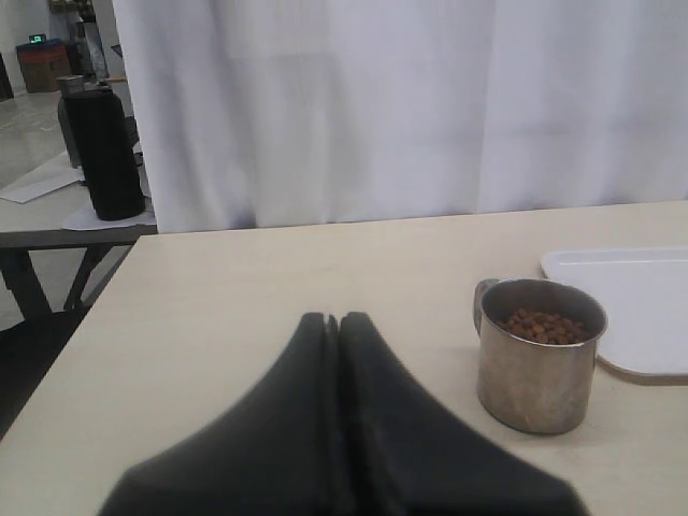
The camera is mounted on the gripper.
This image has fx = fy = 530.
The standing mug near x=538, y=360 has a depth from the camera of 0.336 metres.
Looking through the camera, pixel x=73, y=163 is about 1.024 metres away.
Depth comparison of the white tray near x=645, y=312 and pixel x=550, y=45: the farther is pixel x=550, y=45.
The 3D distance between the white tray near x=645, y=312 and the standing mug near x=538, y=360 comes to 0.214 metres.
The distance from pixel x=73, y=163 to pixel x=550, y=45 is 0.864 metres.
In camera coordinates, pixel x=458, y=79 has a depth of 0.620 metres.
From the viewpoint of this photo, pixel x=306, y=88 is 0.618 metres away.
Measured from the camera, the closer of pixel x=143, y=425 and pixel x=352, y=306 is pixel x=143, y=425.
